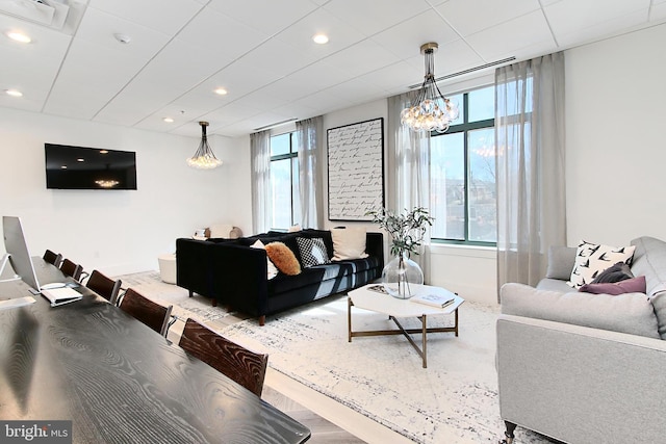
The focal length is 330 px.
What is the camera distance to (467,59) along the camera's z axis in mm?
3627

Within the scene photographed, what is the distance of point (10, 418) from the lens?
0.76 m

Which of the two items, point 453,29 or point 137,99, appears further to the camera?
point 137,99

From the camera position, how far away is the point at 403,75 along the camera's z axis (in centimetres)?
404

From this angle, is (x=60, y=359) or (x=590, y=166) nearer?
(x=60, y=359)

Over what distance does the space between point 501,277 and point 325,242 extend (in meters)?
2.42

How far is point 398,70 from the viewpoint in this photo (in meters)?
3.88

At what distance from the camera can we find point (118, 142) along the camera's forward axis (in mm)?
6188

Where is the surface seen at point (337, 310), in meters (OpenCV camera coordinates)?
(0.06, 1.06, 3.96)

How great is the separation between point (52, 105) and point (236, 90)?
9.51 feet

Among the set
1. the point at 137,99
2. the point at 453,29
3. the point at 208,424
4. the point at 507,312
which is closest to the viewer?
the point at 208,424

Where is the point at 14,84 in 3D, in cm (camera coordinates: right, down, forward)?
(-391, -168, 406)

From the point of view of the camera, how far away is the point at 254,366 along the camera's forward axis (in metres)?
0.99

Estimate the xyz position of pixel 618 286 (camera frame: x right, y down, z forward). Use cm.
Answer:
(154, 35, 178)

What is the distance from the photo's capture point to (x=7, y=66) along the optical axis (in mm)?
3504

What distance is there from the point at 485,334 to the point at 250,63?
367 centimetres

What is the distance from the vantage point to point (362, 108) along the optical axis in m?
5.32

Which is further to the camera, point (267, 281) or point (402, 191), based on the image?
point (402, 191)

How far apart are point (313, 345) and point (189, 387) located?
222 centimetres

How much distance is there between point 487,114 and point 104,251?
21.9 ft

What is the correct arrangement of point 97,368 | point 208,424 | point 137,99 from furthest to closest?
point 137,99, point 97,368, point 208,424

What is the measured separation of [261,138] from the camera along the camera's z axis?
23.2 feet

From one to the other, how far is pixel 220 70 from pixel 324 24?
1504mm
